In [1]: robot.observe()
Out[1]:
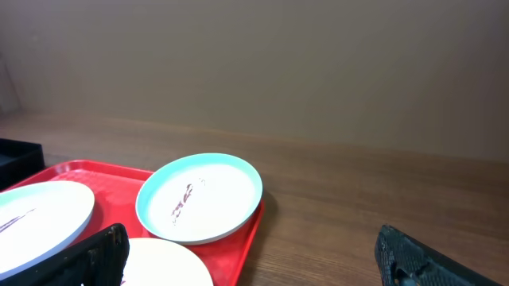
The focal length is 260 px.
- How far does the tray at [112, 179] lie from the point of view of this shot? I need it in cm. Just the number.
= 46.2
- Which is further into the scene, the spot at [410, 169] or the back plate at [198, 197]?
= spot at [410, 169]
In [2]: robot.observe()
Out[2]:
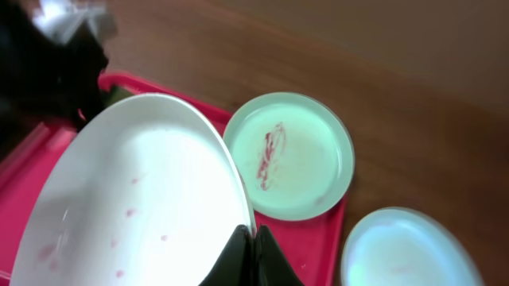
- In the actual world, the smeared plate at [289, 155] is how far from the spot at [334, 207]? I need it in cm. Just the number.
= 9.6
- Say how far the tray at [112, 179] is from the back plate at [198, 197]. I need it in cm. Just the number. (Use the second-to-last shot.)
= 18.2
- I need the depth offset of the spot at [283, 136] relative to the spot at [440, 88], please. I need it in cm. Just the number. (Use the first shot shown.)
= 13.4
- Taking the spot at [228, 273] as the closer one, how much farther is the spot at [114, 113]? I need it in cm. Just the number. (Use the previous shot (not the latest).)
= 47.6
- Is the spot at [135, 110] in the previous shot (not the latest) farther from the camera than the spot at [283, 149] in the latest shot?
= yes
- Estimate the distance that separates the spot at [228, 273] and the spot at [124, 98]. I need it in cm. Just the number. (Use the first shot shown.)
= 62.1
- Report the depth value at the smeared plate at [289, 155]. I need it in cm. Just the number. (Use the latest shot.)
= 37.7
